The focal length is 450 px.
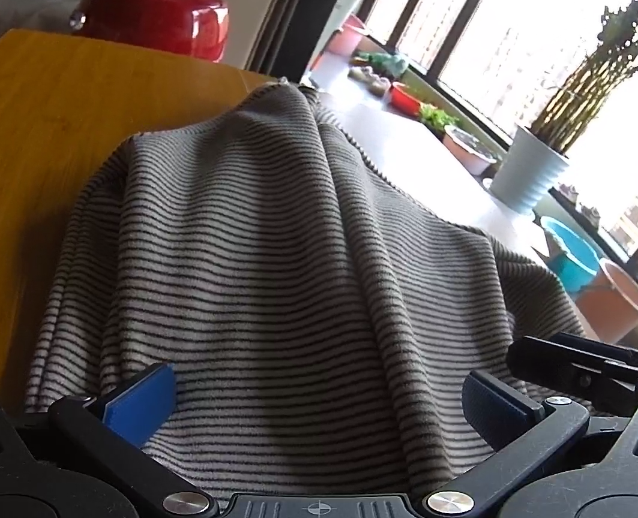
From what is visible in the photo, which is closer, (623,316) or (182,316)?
(182,316)

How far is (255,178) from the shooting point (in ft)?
0.662

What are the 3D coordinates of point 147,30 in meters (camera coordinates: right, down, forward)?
(-0.235, -0.316, 0.530)

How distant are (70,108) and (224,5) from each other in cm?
46.7

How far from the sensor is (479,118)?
8.307ft

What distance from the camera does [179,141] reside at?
0.694ft

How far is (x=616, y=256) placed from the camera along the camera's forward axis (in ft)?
5.737

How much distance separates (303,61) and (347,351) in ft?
5.149

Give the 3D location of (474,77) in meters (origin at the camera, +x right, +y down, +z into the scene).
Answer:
(1.038, -1.219, 2.706)

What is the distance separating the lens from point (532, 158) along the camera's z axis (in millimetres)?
1807

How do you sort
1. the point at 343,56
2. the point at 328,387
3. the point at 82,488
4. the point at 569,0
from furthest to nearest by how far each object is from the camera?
the point at 343,56 > the point at 569,0 > the point at 328,387 > the point at 82,488

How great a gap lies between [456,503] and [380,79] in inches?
125.03

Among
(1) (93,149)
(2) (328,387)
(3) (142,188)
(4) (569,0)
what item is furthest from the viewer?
(4) (569,0)

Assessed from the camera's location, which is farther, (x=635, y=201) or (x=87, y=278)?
(x=635, y=201)

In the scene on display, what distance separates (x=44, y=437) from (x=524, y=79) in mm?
2839

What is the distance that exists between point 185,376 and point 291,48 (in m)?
1.505

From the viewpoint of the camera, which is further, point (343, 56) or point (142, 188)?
point (343, 56)

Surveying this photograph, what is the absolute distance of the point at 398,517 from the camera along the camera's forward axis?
0.057 metres

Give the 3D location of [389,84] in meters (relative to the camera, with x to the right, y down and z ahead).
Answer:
(0.488, -1.203, 2.915)

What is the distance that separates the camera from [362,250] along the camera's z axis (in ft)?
0.577

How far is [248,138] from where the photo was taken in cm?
22.1

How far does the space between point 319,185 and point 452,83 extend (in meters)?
3.085

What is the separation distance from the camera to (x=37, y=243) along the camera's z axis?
17.8 centimetres
